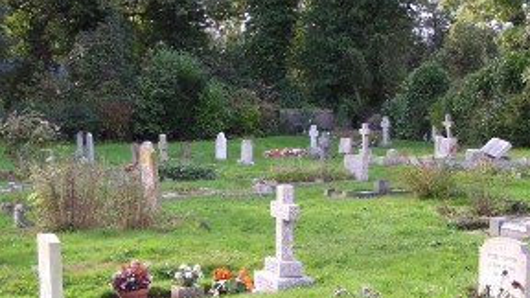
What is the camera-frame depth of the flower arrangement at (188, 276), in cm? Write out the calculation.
Opposite edges: (173, 275), (203, 275)
Real span parallel to the image plane ≈ 35.7 cm
Span in pixels = 203 − 173 = 30 px
Focal length ≈ 910 px
Depth = focal length × real span ÷ span in pixels = 910 × 35.7 ÷ 30 = 1082.9 cm
